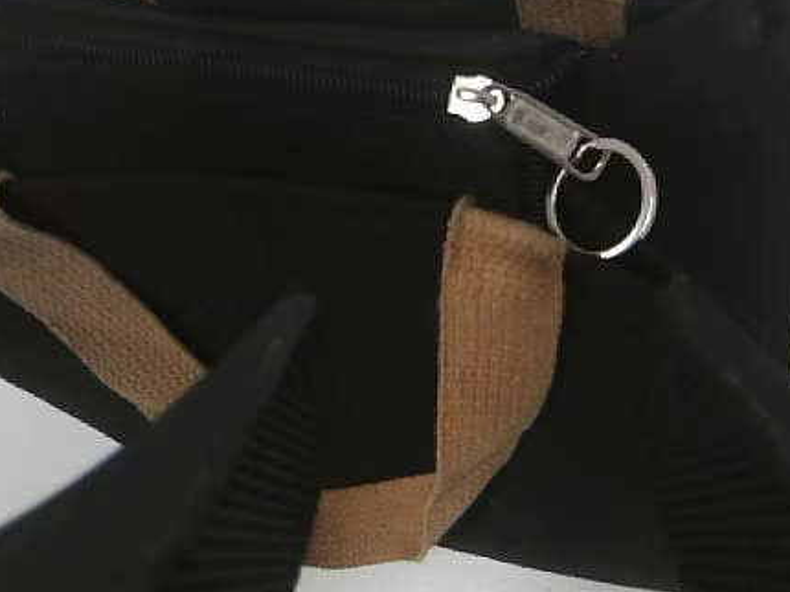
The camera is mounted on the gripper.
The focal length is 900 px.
distance from fingertips to the bag located at (272, 102) (centimetres): 8
